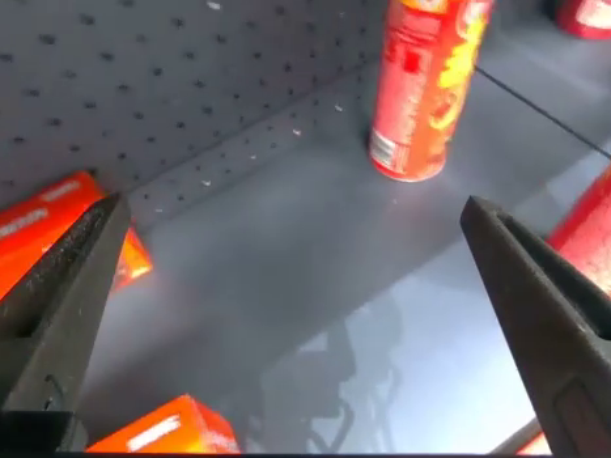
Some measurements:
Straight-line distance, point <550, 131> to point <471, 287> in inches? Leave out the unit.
7.5
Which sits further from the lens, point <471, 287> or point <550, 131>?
point <550, 131>
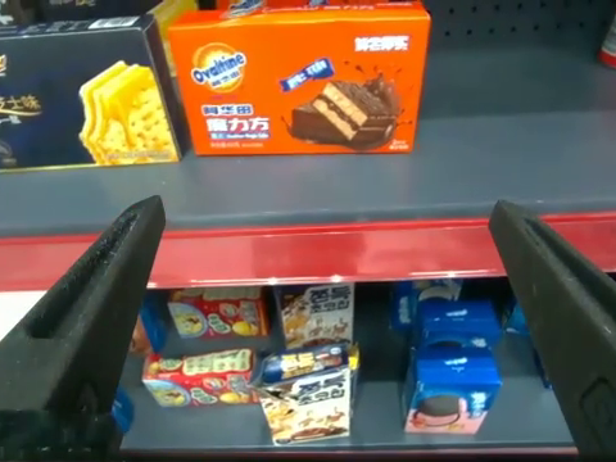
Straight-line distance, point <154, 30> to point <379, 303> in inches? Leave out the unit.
21.4
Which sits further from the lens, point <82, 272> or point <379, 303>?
point <379, 303>
